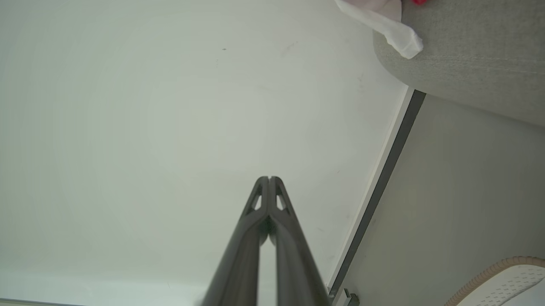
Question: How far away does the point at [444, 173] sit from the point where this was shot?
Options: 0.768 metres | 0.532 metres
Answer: 0.532 metres

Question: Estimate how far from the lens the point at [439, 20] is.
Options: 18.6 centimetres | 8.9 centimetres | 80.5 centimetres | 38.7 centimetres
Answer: 18.6 centimetres

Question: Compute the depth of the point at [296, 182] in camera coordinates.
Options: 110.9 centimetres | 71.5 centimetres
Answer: 71.5 centimetres

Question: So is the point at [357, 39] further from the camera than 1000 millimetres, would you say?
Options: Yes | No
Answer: No

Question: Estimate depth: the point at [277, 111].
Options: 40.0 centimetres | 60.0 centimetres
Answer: 60.0 centimetres

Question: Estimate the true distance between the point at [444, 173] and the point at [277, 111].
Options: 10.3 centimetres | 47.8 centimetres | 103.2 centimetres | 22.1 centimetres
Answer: 47.8 centimetres

